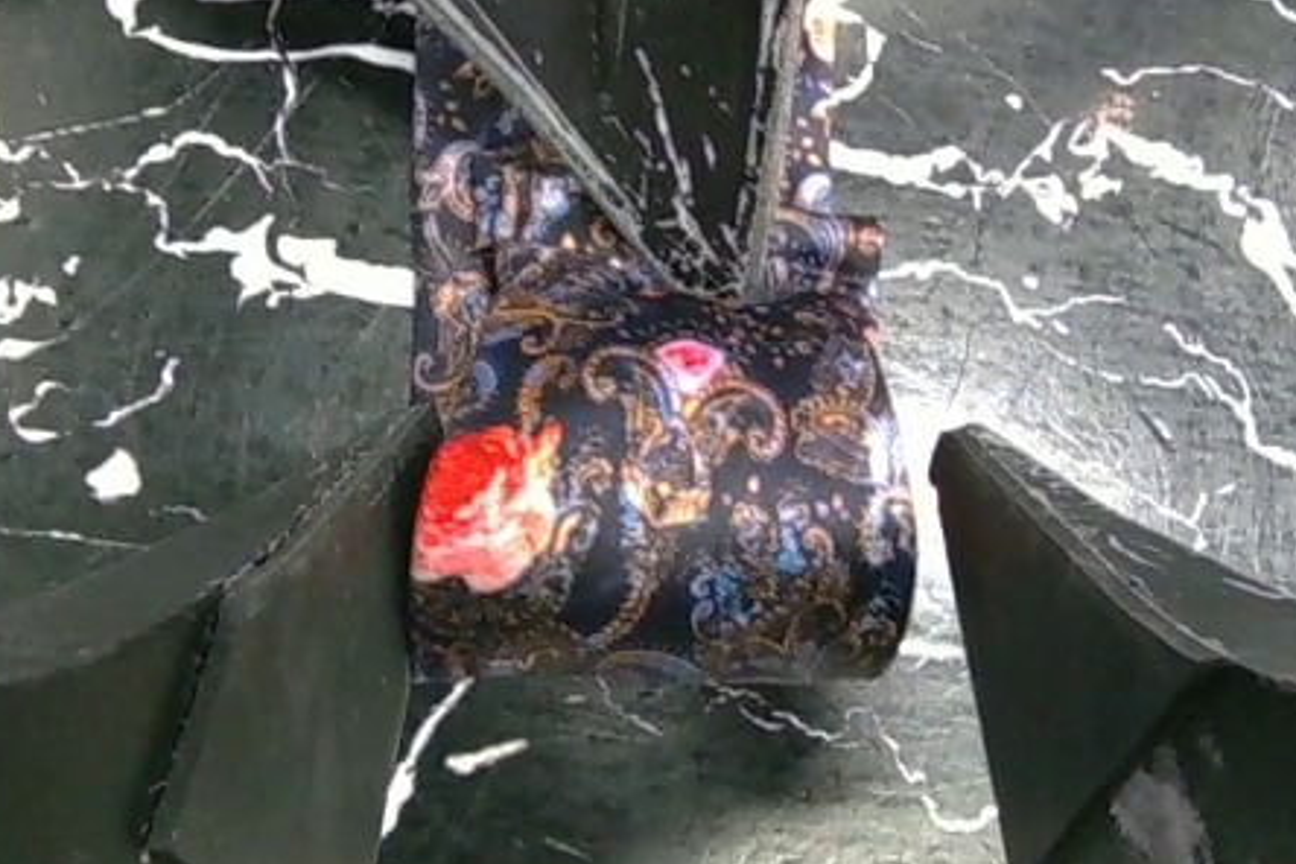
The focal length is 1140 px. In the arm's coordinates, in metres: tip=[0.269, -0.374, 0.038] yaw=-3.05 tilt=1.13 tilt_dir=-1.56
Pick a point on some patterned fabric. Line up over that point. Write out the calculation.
Patterned fabric: pixel (666, 486)
Spot straight below the gripper: (699, 453)
Offset right in the picture ≈ -0.007 m
Offset up in the picture ≈ -0.006 m
Picture right, in the arm's axes = (cos(yaw), sin(yaw)) = (cos(-3.05), sin(-3.05)) = (-0.996, -0.091)
Picture up, in the arm's axes = (-sin(yaw), cos(yaw)) = (0.091, -0.996)
Move = offset right * picture right + offset up * picture up = -0.007 * (-0.996, -0.091) + (-0.006) * (0.091, -0.996) = (0.006, 0.007) m
Goal = tip + move = (0.269, -0.374) + (0.006, 0.007) = (0.275, -0.367) m
Length of the move = sqrt(0.006^2 + 0.007^2) = 0.009 m
Lined up before the move (within 0.02 m)? 0.009 < 0.02, so yes
